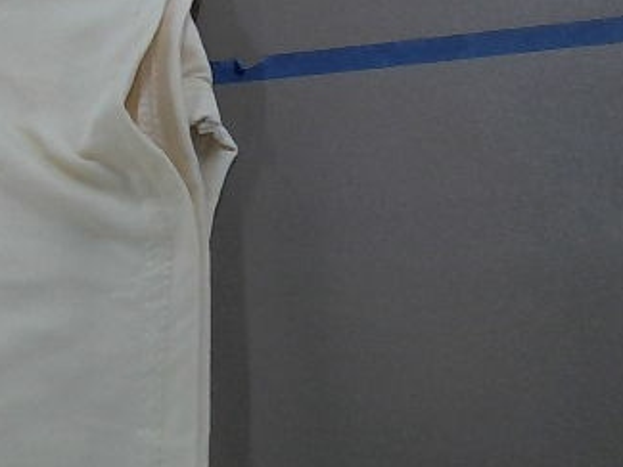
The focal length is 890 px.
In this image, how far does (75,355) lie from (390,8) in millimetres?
160

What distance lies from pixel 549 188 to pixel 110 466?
0.16 meters

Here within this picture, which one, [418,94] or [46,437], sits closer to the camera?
[46,437]

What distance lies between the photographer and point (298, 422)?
26.8 centimetres

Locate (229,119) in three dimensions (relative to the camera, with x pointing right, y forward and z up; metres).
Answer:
(-0.029, 0.310, 0.040)

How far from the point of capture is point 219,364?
0.913 ft

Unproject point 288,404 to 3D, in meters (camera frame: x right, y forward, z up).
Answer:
(-0.007, 0.270, -0.052)

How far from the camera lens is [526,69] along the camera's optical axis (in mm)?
296

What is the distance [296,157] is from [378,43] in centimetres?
5.2

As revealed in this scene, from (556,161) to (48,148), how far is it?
17.1cm

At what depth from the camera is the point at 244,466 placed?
0.27m

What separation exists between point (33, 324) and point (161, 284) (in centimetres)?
4.3

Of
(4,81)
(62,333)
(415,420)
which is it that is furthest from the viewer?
(4,81)

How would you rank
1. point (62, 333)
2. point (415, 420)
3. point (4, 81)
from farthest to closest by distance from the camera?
point (4, 81), point (62, 333), point (415, 420)

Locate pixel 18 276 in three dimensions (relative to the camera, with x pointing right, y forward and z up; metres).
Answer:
(-0.096, 0.294, -0.014)

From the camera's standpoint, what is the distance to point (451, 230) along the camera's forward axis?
281 millimetres

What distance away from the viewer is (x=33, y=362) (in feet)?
0.93

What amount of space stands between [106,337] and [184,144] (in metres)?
0.07

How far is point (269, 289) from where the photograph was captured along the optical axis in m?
0.28

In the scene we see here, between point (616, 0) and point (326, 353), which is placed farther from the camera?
point (616, 0)

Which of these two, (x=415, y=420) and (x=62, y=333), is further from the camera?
(x=62, y=333)

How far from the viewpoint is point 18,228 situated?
0.990 feet

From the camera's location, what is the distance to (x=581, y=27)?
0.978 feet
